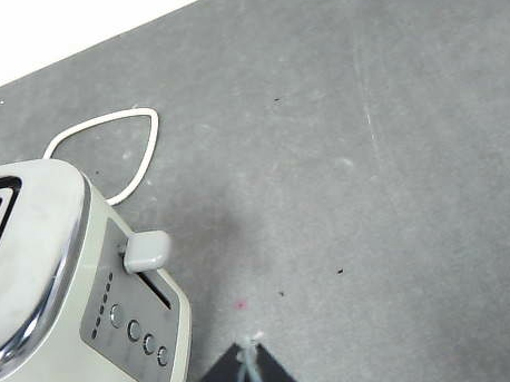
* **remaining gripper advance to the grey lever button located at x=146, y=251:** 17.9 cm
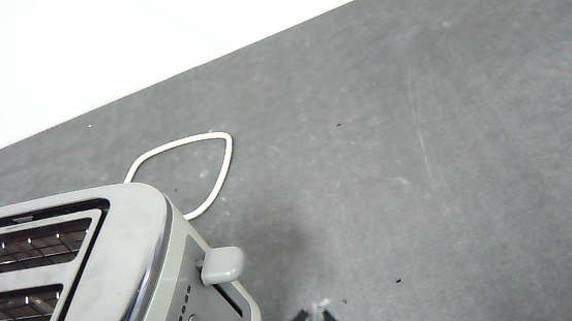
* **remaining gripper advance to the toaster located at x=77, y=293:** 12.5 cm
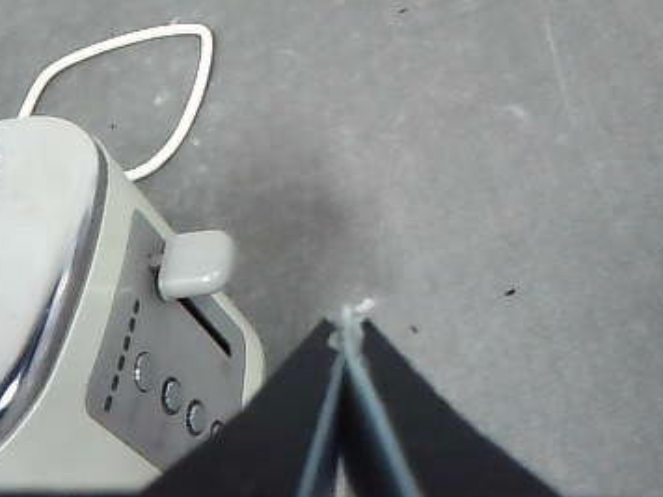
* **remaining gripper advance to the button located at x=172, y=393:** 15.3 cm
